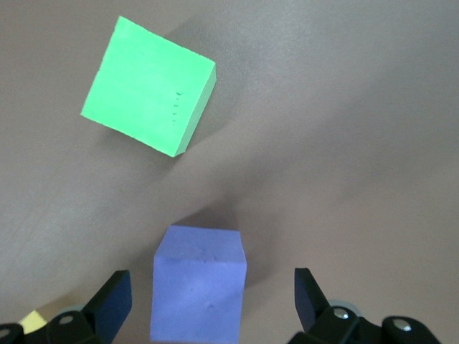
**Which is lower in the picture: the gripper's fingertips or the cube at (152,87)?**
The gripper's fingertips

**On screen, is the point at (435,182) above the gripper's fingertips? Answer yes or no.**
Yes

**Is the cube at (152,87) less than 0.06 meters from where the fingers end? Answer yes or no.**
No

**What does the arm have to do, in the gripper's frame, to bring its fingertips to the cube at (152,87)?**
0.035 meters left, 0.109 meters up, 0.010 meters forward

